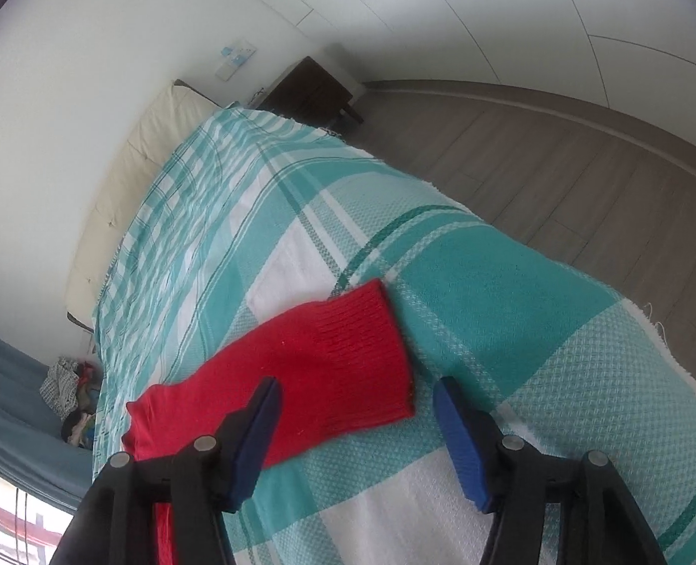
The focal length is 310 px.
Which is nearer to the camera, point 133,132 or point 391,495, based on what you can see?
point 391,495

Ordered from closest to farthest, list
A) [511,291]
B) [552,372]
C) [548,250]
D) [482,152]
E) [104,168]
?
[552,372] < [511,291] < [548,250] < [482,152] < [104,168]

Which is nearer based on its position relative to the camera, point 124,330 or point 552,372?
point 552,372

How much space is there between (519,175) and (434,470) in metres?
0.773

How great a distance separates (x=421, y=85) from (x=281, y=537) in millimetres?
1450

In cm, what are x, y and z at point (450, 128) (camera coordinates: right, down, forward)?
(34.5, -53.3, 92.0)

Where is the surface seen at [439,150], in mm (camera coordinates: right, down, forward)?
(294, -437, 916)

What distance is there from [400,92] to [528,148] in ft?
2.862

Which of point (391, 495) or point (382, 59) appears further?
point (382, 59)

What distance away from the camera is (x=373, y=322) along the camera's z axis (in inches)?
5.34

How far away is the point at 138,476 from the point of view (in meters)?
0.057

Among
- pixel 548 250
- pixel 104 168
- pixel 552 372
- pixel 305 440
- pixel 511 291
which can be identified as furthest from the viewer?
pixel 104 168

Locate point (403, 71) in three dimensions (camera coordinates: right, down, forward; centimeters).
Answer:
(23.6, -94.0, 112.1)

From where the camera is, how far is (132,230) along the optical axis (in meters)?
1.233

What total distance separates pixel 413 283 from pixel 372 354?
0.036 m

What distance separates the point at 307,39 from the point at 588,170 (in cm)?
161.4

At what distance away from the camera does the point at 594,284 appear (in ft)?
0.301

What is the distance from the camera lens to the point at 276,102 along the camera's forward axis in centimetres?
122.2

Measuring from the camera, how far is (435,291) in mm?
122

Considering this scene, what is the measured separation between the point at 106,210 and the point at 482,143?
178.7cm

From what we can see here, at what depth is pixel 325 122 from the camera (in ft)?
4.431

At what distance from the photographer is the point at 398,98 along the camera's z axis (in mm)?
1280

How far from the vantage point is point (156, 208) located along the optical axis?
4.027 feet
